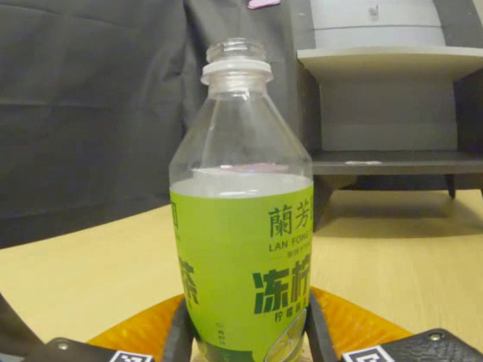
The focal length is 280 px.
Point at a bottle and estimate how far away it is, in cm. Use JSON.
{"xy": [239, 168], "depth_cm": 8.9}
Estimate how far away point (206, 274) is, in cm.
8.8
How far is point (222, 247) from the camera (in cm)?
8.5
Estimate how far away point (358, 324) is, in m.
0.083
